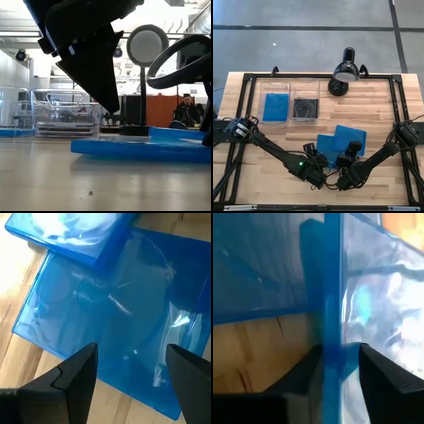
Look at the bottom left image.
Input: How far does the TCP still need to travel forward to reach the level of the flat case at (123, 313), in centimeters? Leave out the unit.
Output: 6
